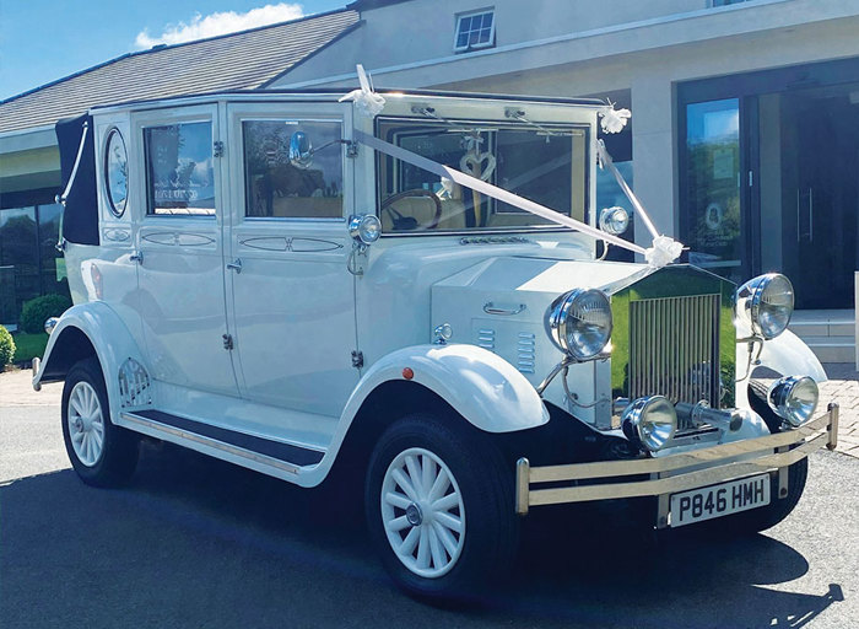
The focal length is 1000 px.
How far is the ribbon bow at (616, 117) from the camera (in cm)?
549.2
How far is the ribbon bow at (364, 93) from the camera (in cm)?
462.9
